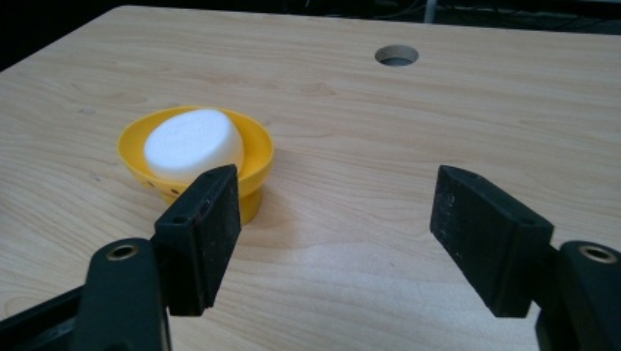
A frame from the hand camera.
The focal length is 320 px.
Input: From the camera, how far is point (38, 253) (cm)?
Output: Close to 24.6 centimeters.
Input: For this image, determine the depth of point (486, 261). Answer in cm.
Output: Its depth is about 7.7 centimeters.
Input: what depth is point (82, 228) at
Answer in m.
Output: 0.257 meters, roughly.
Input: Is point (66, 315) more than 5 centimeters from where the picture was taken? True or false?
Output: true
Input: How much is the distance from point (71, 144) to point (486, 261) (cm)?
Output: Looks like 39.6 centimeters.
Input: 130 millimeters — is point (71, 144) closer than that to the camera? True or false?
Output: false
